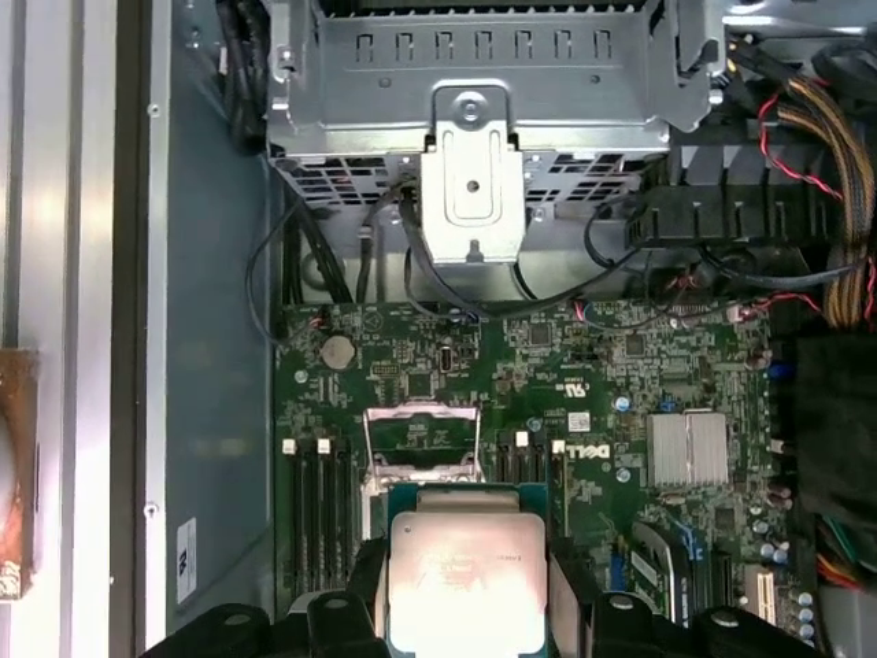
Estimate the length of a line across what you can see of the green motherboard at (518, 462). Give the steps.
Physical size ~ 30.0 cm
Endpoints: (275, 458), (770, 467)
Size in pixels = sqrt((770 - 275)**2 + (467 - 458)**2) = 495 px
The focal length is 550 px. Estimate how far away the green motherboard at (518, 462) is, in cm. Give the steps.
Depth = focal length * physical size / size in pixels = 550 * 30.0 / 495 = 33.3 cm
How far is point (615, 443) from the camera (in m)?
0.329
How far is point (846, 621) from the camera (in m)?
0.304
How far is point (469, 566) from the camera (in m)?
0.145
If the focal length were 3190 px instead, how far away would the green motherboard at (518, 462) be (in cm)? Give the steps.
Depth = focal length * physical size / size in pixels = 3190 * 30.0 / 495 = 193.3 cm
